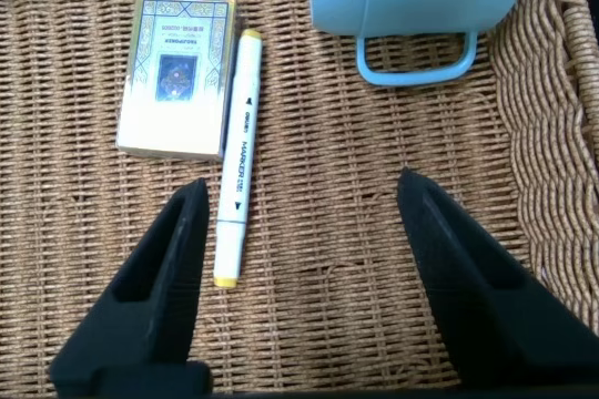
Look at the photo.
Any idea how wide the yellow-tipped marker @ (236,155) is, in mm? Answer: 16 mm
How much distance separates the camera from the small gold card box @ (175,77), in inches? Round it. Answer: About 8 in.
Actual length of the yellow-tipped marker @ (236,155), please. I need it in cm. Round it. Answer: close to 15 cm
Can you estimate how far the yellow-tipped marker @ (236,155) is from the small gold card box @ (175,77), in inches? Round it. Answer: Approximately 2 in.
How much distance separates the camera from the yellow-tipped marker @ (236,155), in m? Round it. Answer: 0.21 m from the camera.
